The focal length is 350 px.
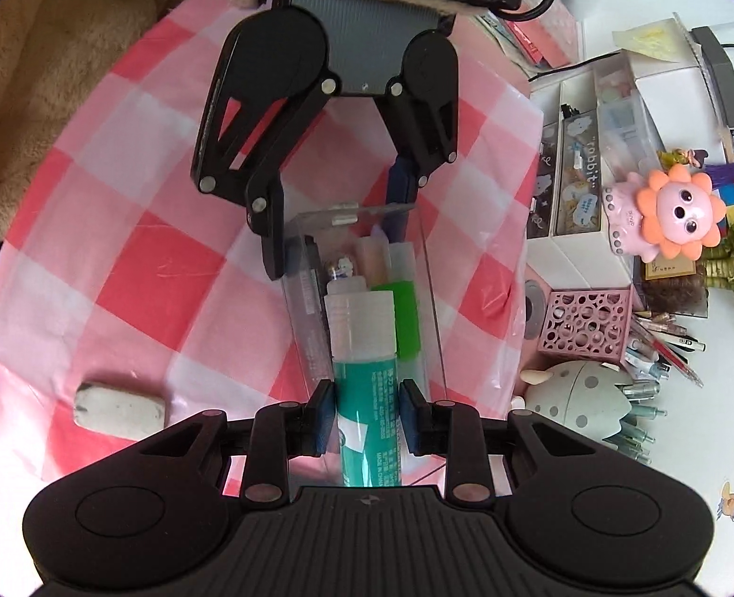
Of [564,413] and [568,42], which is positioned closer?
[564,413]

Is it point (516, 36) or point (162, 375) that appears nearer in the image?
point (162, 375)

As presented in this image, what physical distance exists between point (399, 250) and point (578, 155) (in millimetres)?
213

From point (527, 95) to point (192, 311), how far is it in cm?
42.5

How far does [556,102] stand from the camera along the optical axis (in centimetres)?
31.2

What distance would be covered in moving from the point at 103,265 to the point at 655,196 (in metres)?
0.36

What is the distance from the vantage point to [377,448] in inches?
5.28

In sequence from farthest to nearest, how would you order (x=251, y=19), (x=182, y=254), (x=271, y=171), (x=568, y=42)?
(x=568, y=42) > (x=182, y=254) > (x=271, y=171) > (x=251, y=19)

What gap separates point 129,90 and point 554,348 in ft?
1.34

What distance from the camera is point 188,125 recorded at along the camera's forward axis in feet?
0.55

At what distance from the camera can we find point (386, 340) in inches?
5.61

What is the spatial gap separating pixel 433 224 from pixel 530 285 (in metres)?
0.14

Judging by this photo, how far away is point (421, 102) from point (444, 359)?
18.2 centimetres

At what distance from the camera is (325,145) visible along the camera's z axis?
0.21 metres

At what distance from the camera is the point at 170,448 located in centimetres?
7.0

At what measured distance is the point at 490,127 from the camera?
0.904 ft

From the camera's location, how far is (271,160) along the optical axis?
0.14 meters

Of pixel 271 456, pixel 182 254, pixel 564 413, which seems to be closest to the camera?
pixel 271 456

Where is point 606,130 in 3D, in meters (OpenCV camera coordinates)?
(0.215, -0.153, 0.235)

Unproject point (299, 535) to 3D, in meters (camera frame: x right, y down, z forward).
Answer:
(-0.010, 0.036, 0.044)

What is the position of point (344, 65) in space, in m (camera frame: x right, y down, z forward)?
(-0.010, -0.103, 0.131)

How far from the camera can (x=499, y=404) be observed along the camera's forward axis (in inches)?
11.05
